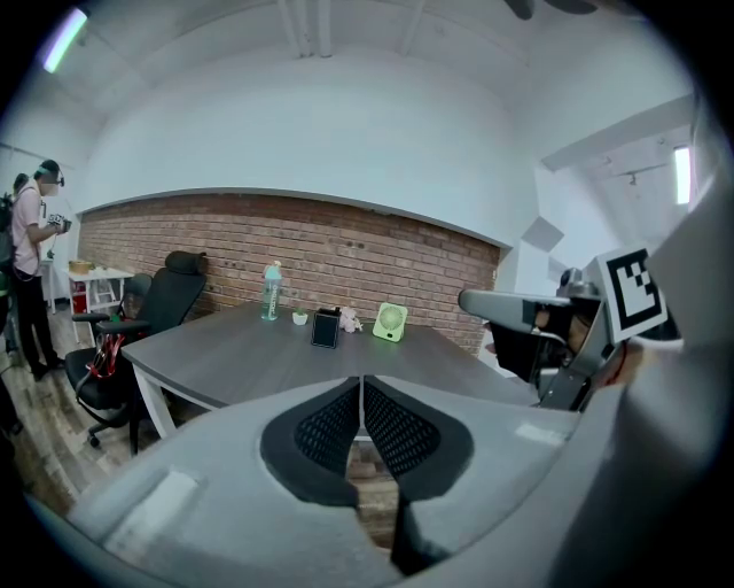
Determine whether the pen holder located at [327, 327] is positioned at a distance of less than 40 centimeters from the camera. No
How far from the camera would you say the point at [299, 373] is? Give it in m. Close to 0.414 meters.
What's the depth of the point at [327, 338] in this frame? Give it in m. I'd estimate 0.604 meters.
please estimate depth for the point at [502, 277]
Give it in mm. It's 1149 millimeters away.
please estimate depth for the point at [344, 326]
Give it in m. 0.812 meters, roughly.
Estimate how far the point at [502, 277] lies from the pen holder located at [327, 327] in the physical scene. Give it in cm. Close to 134.5 centimeters.
